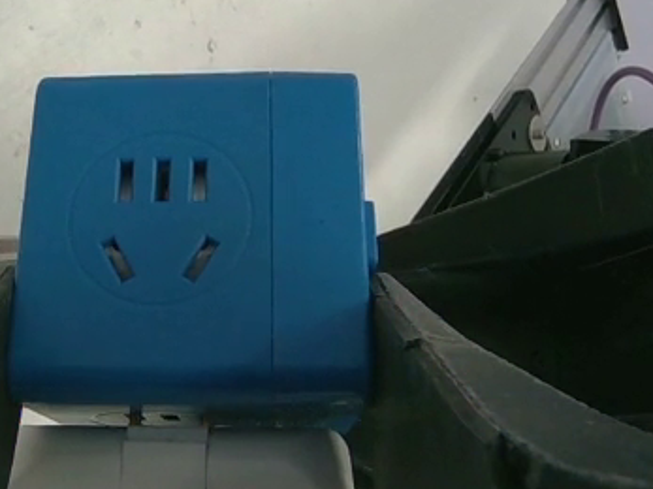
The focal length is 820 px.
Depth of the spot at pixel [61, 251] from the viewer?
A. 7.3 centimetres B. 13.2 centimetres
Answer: B
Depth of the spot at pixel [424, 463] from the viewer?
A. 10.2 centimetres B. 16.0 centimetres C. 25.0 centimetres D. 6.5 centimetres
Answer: A
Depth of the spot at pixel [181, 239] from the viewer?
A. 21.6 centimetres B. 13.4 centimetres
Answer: B
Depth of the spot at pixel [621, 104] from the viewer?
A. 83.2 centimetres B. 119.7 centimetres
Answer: A
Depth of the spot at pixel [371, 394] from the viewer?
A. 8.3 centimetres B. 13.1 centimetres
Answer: B
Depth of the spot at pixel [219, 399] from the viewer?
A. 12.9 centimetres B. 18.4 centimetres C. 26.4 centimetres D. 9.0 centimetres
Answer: A
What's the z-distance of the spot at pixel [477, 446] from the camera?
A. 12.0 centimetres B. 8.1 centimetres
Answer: B
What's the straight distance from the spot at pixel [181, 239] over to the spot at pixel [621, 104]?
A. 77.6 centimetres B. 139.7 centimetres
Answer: A
